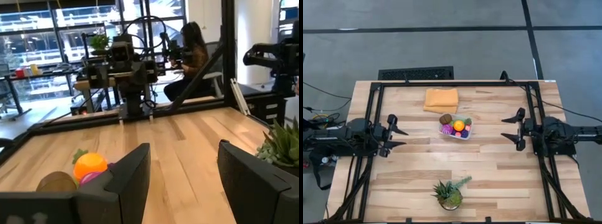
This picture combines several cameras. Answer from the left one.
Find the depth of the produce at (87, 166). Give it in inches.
About 13.0in from the camera.
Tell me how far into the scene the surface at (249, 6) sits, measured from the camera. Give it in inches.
Roughly 151.5in.
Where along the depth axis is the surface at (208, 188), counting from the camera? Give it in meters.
The camera is 0.363m from the surface at (208, 188).
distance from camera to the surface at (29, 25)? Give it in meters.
Depth: 3.856m.
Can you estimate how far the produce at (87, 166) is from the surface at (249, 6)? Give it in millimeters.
It comes to 4556mm.
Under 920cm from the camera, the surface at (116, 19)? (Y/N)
Y
